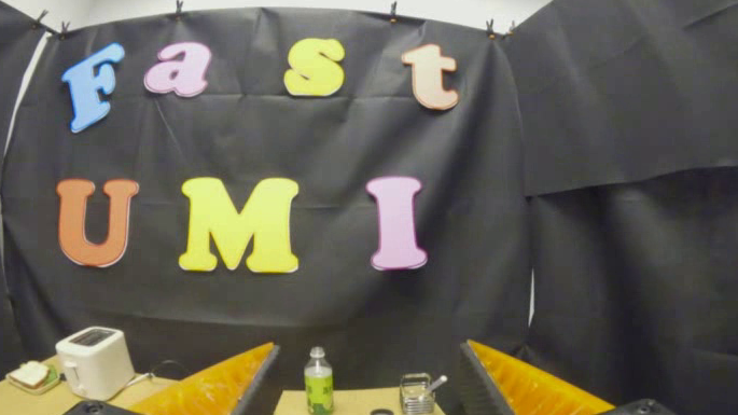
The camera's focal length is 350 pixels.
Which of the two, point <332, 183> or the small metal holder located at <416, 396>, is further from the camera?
point <332, 183>
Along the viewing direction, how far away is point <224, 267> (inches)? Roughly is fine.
approx. 37 in
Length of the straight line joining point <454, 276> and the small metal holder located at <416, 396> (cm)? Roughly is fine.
approx. 48 cm
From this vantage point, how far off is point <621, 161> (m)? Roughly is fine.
approx. 0.72 m
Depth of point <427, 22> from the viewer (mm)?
approx. 1220 mm
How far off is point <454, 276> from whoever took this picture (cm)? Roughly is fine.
approx. 104 cm
